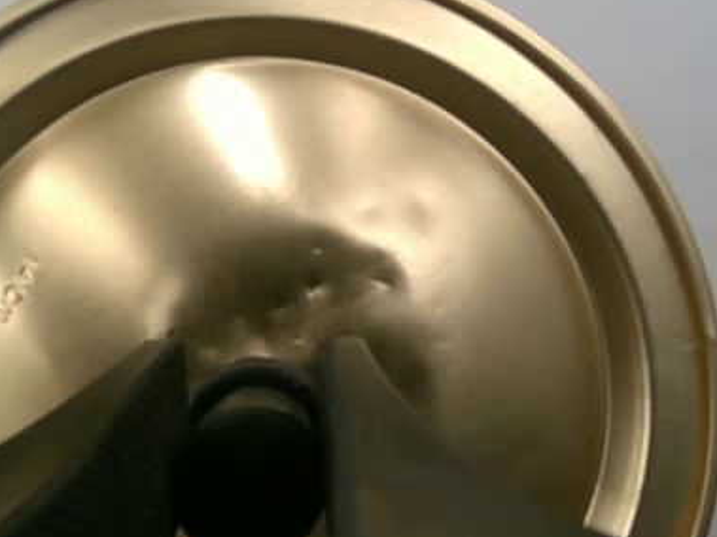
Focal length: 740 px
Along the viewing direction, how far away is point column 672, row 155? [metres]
0.437 metres or so.

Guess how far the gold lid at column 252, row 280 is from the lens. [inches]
It's roughly 6.0 inches from the lens.

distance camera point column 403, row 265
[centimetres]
The camera is 15.6 centimetres from point column 403, row 265.

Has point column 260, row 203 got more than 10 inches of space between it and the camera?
No

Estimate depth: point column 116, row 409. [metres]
Somewhere near 0.093 metres.

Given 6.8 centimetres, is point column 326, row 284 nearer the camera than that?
No

